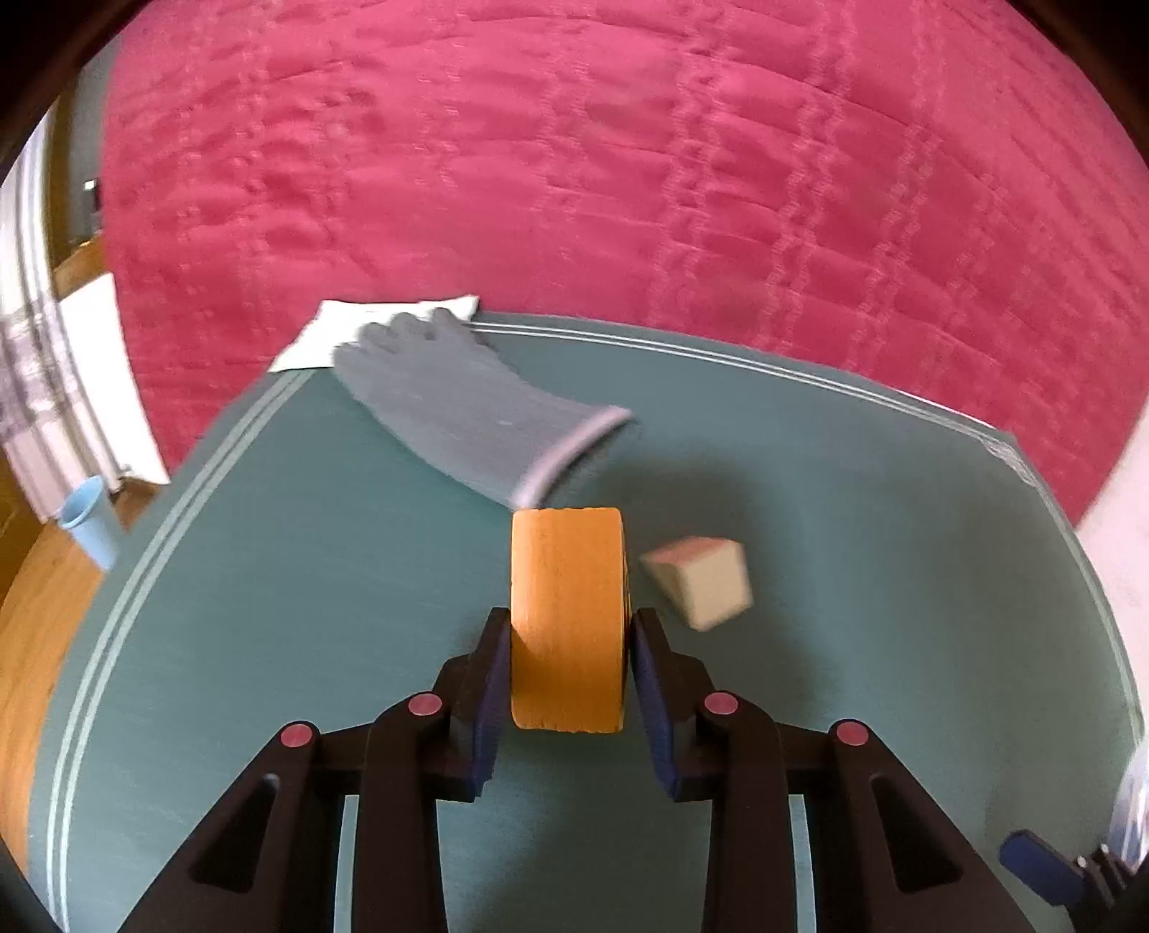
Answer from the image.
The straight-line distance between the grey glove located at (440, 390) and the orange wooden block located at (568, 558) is 15.1 centimetres.
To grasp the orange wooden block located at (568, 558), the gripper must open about 2.8 centimetres.
